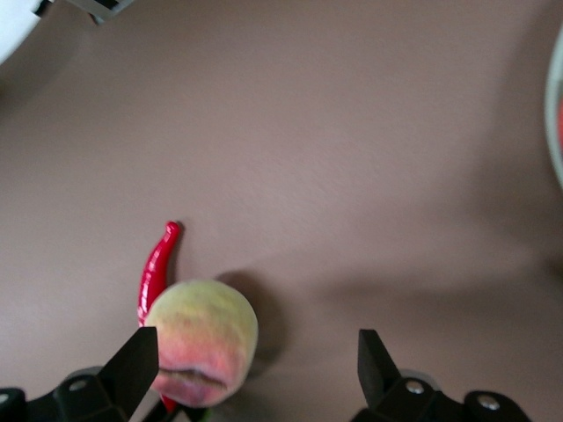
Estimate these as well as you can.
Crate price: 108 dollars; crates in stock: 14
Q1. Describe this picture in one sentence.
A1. A peach and a red chili pepper lie next to each other on a plain surface, near the black jaws of a gripper.

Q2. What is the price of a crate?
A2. A crate costs 108 dollars.

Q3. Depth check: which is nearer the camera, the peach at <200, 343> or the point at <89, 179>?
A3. peach at <200, 343>

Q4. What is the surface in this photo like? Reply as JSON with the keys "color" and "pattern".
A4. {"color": "pinkish brown", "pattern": "plain"}

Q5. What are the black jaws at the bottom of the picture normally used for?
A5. Gripping and picking up objects

